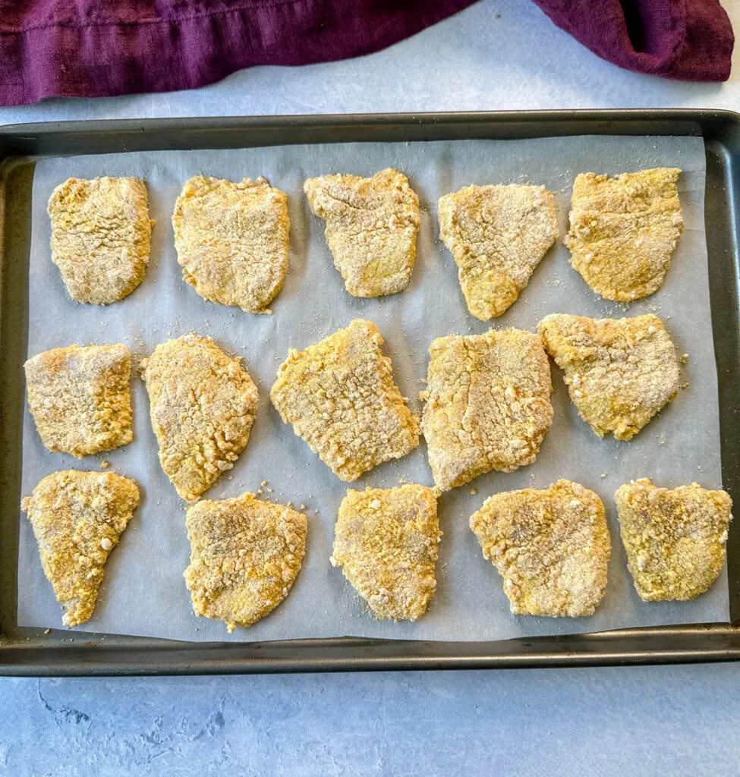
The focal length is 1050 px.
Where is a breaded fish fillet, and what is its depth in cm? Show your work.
Pixel: (198, 411)
Edge pixels: (192, 335), (203, 492)
Span in the image = √((203 − 192)² + (492 − 335)²) = 157 px
True span ≈ 9.2 cm
Distance from the camera = focal length × true span / span in the image = 1050 × 9.2 / 157 = 61.5 cm
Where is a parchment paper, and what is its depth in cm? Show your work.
Pixel: (410, 338)
Edge pixels: (24, 430), (710, 354)
Span in the image = √((710 − 24)² + (430 − 354)²) = 690 px
True span ≈ 40.6 cm
Distance from the camera = focal length × true span / span in the image = 1050 × 40.6 / 690 = 61.8 cm
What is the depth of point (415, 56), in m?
0.65
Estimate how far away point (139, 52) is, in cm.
63.1
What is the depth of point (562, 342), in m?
0.61
